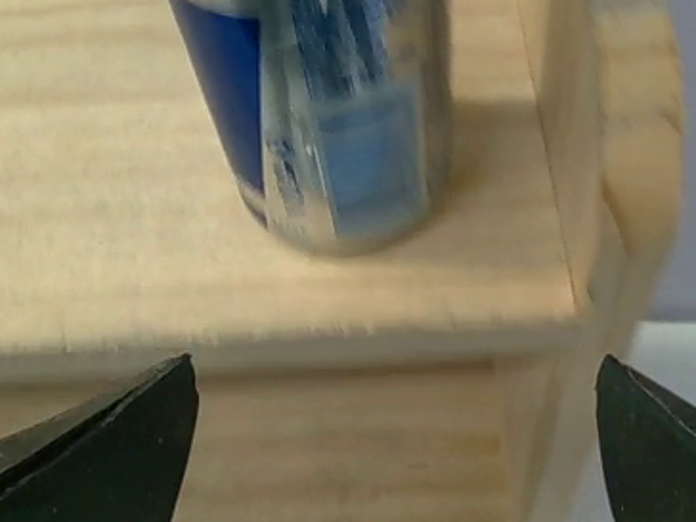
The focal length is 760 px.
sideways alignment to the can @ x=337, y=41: 0.9cm to the left
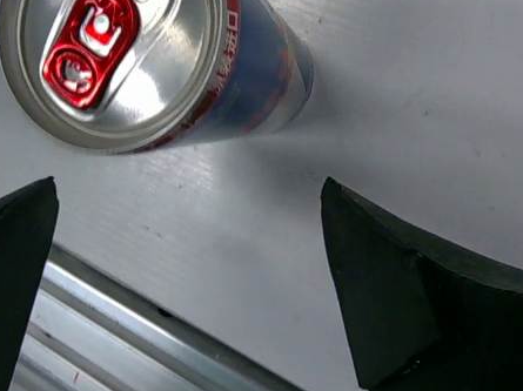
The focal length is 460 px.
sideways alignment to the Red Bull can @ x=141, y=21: 0.7cm to the left
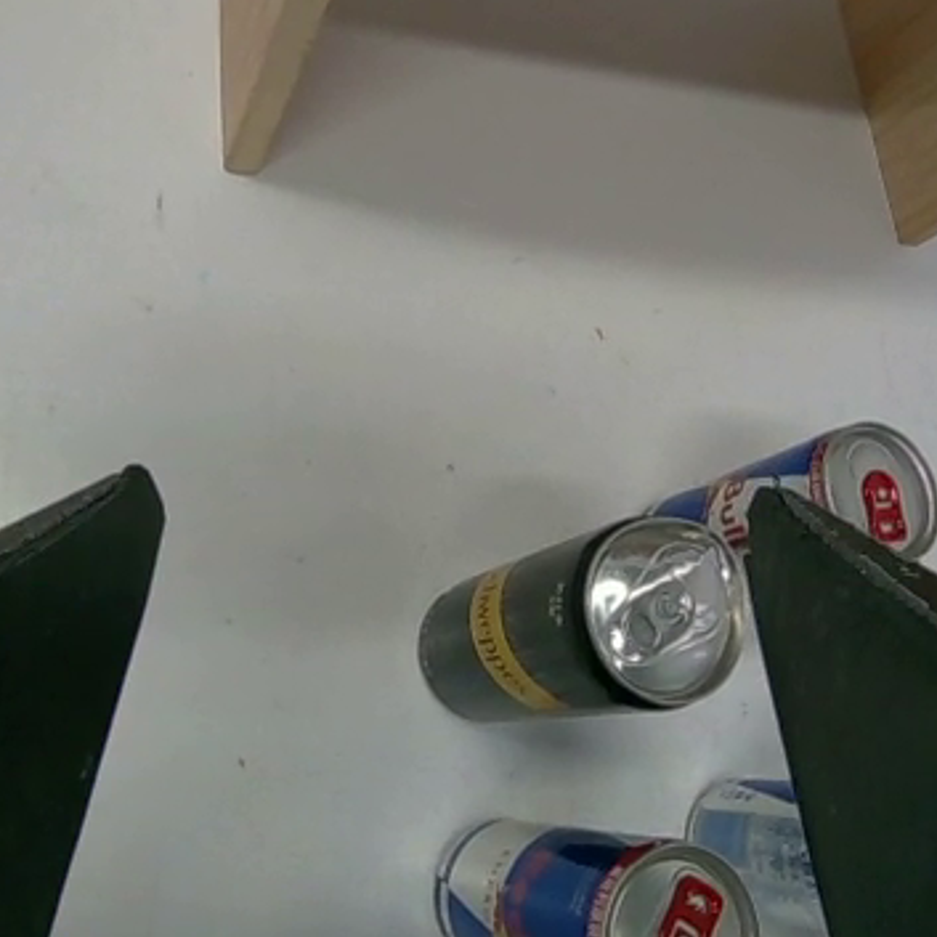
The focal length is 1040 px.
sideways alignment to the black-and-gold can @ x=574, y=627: 2.9cm to the right
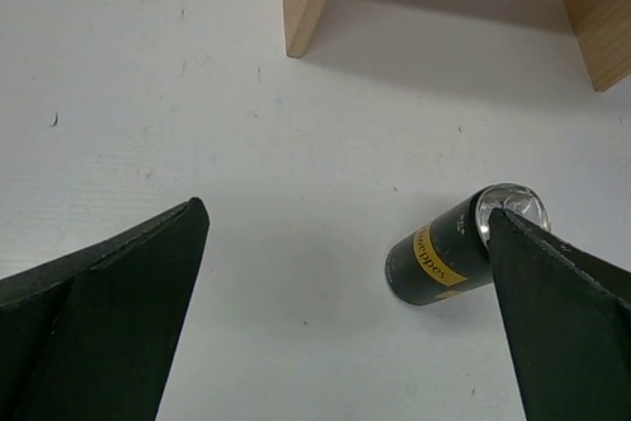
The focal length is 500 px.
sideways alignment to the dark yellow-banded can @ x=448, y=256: 5.9cm to the right
